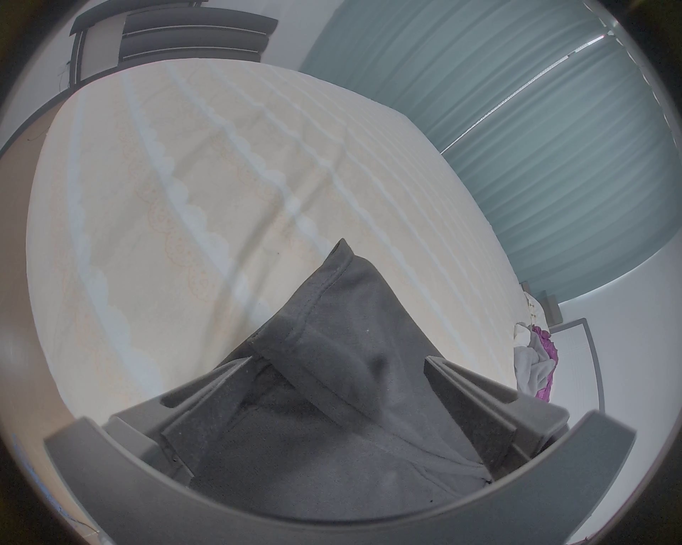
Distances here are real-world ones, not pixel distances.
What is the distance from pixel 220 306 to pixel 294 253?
0.215 feet

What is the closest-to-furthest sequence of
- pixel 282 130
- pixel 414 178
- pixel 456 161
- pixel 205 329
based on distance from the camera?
pixel 205 329 → pixel 282 130 → pixel 414 178 → pixel 456 161

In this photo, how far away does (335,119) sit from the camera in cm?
28.4

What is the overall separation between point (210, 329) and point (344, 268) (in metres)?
0.101

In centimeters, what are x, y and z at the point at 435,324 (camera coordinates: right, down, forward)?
(11.5, 6.2, 20.3)

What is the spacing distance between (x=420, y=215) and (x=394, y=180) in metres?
0.075

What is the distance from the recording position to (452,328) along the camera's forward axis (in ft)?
0.725

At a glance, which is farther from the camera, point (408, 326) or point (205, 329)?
point (408, 326)

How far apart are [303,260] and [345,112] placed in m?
0.401

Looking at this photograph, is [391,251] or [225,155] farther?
[391,251]

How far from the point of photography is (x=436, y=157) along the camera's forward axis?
0.739 m

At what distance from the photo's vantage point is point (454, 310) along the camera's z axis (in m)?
0.241

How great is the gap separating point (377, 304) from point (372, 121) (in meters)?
0.503

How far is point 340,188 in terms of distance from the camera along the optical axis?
0.199 m

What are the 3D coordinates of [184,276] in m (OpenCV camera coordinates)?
(-0.093, 0.002, 0.090)

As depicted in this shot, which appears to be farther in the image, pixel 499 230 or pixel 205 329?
pixel 499 230

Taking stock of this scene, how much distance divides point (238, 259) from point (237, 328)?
45 millimetres

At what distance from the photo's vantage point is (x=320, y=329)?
116 mm

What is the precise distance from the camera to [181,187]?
10.3cm

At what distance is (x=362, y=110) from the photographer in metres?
0.416

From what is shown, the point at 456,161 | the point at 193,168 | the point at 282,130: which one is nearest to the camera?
the point at 193,168

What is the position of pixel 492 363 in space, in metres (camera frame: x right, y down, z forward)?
(0.289, 0.173, 0.265)

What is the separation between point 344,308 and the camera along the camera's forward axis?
0.429ft
